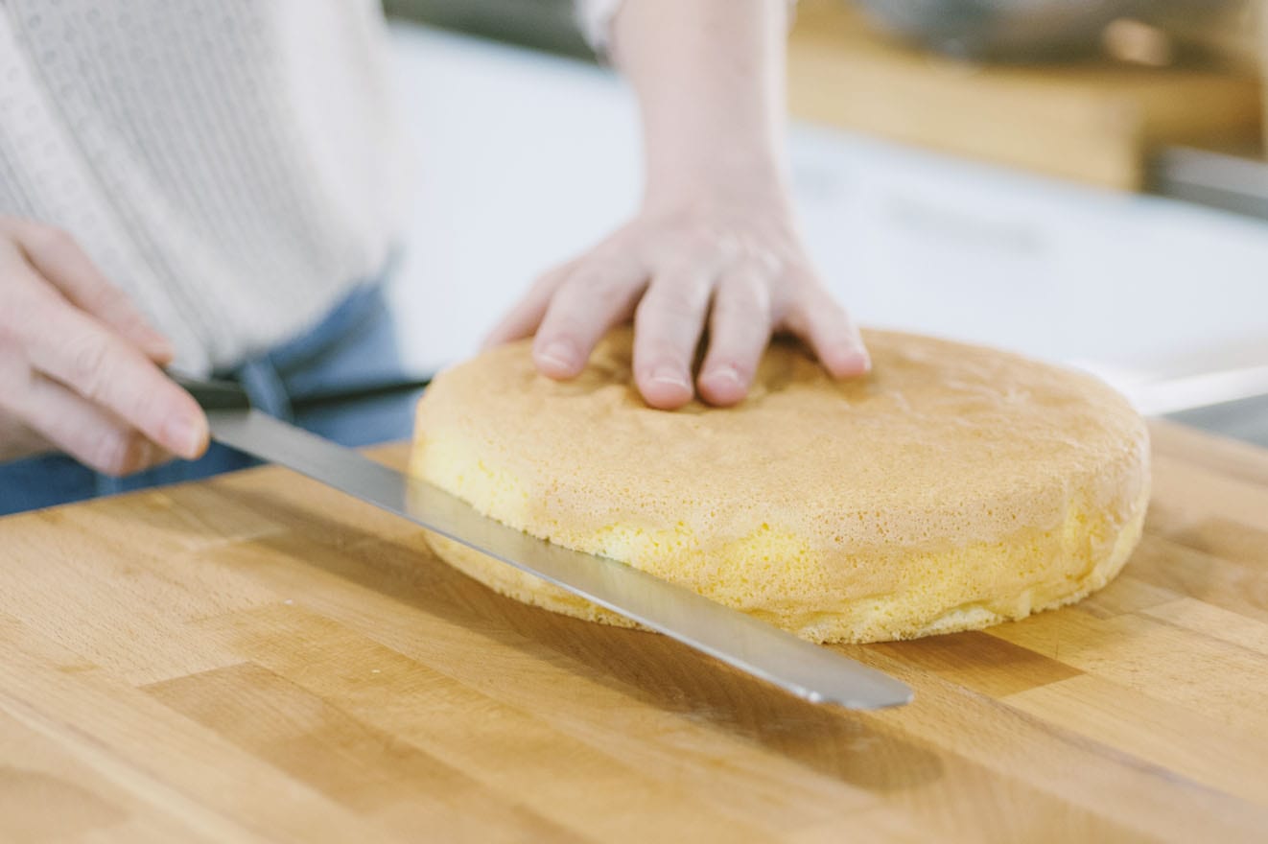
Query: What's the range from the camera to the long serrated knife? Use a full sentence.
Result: The distance from the camera to the long serrated knife is 70.1 cm.
